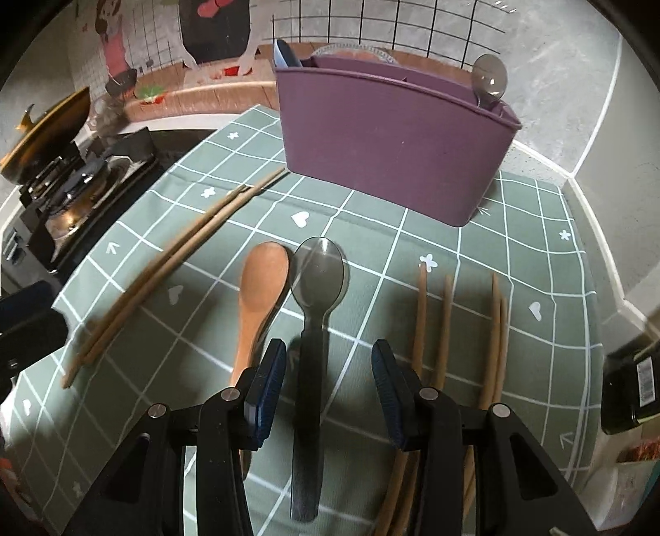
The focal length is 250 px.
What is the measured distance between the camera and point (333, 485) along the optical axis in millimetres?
95

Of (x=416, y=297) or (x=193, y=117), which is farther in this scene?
(x=193, y=117)

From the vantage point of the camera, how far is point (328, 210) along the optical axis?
195mm

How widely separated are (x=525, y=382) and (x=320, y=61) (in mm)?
317

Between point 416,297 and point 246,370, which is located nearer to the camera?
point 246,370

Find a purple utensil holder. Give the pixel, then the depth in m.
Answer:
(392, 140), 0.158 m

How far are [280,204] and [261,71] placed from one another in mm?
259

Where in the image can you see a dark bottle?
(631,392)

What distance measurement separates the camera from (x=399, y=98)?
12.8 cm

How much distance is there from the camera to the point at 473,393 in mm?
121

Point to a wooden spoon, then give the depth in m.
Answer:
(260,297), 0.146 m

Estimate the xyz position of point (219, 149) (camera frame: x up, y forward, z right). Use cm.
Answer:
(15.0, 24.5, -12.6)

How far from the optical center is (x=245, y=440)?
0.205 ft

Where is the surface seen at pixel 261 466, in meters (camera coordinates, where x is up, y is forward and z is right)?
(-0.093, 0.099, -0.034)

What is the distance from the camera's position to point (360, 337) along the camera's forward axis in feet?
0.460

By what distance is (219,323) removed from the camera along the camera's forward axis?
5.60 inches

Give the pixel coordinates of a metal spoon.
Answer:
(489, 83)

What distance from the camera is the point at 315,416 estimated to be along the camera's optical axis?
11.4 centimetres

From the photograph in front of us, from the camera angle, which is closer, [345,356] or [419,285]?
[345,356]

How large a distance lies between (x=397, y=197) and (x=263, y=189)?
116 mm

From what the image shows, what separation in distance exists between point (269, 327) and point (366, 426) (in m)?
0.077
